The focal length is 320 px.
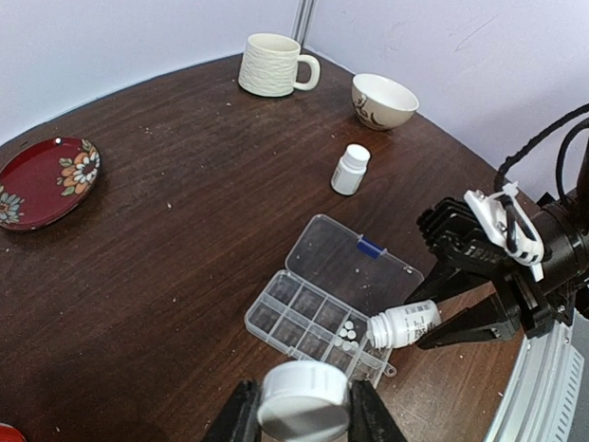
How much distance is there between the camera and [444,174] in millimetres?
479

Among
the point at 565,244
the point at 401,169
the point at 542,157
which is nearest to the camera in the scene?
the point at 565,244

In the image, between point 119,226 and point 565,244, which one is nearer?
point 565,244

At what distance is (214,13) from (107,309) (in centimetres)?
57.1

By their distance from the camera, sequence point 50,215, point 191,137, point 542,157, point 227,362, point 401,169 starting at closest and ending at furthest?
1. point 227,362
2. point 50,215
3. point 191,137
4. point 401,169
5. point 542,157

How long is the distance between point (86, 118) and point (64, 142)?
8.2cm

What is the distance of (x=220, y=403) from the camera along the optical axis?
222 mm

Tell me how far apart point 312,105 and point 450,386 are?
46.4 centimetres

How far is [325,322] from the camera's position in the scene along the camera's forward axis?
0.924 ft

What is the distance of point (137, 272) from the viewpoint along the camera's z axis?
277mm

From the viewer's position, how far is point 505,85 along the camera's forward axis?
499mm

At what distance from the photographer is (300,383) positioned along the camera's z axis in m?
0.080

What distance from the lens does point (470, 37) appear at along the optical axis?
1.632 feet

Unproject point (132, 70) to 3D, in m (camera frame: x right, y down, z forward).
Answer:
(-0.293, -0.273, 0.485)

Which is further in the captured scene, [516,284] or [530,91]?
[530,91]

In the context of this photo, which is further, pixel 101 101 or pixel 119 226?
pixel 101 101

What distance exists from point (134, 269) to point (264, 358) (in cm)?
14.8

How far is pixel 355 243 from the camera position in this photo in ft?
1.151

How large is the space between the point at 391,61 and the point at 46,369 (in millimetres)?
794

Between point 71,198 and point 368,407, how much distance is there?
0.364 metres

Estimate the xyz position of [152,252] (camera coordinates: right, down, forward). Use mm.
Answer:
(-141, 31, 295)

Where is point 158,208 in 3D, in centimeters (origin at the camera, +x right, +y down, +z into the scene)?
(-14.9, -1.5, 33.0)

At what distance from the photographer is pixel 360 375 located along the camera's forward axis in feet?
0.834
